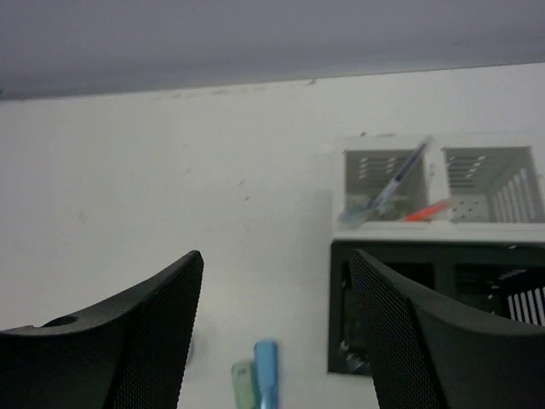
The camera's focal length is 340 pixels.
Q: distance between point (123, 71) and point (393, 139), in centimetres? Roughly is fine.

52 centimetres.

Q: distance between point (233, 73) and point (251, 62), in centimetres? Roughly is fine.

4 centimetres.

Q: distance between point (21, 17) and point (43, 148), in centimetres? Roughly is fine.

20 centimetres.

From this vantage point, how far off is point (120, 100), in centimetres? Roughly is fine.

60 centimetres.

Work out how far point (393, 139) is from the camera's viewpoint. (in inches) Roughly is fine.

13 inches.

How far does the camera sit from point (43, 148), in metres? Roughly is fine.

0.59 metres.

